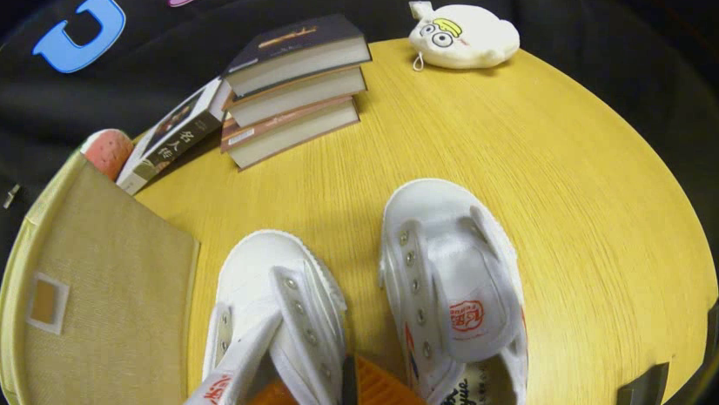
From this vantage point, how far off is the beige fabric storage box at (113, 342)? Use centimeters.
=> 12.3 centimeters
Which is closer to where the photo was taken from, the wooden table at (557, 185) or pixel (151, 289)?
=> Pixel (151, 289)
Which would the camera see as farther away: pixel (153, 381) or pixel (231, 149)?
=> Pixel (231, 149)
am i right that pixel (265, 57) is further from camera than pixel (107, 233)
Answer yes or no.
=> Yes
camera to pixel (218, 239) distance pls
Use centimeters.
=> 28.7 centimeters
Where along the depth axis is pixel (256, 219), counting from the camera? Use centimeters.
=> 28.9 centimeters
